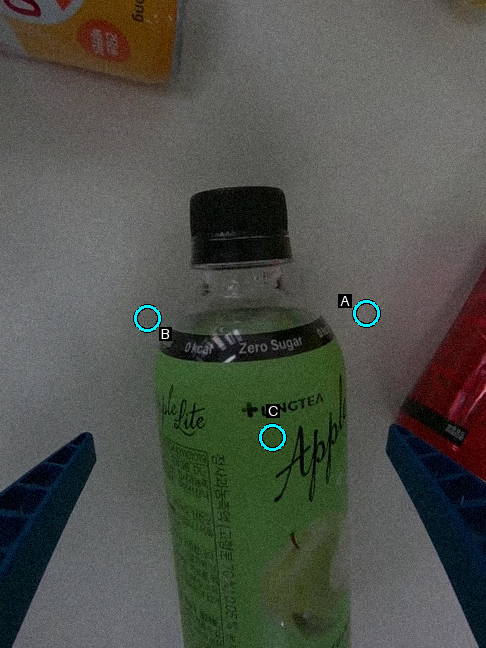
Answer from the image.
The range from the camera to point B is sixteen centimetres.
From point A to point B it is nine centimetres.
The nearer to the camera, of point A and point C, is point C.
